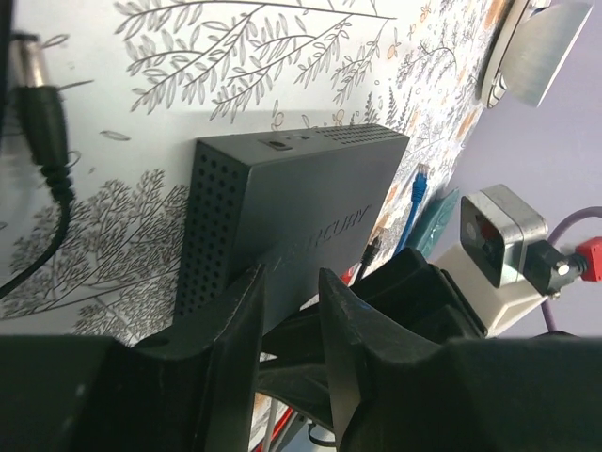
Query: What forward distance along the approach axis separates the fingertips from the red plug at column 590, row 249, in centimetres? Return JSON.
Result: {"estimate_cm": 1.9}
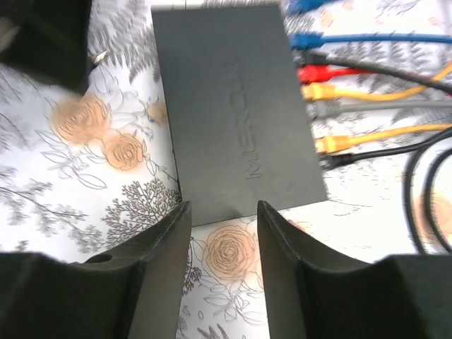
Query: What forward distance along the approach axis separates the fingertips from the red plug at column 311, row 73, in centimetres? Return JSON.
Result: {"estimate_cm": 11.8}
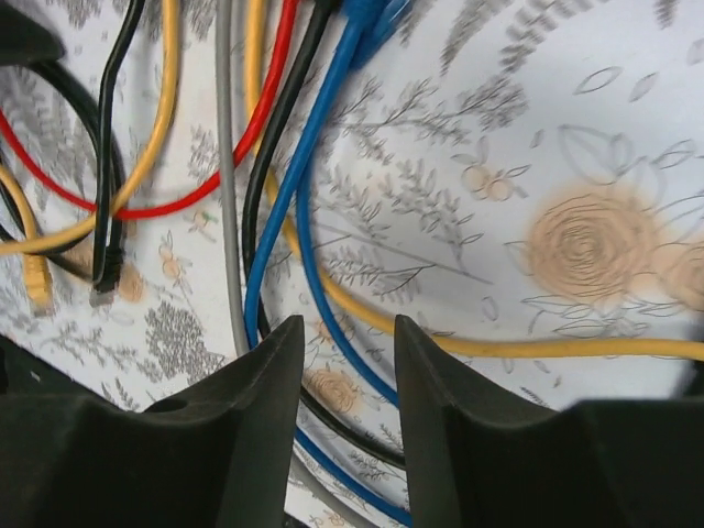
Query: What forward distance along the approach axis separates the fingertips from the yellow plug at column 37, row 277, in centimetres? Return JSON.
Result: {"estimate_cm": 9.2}
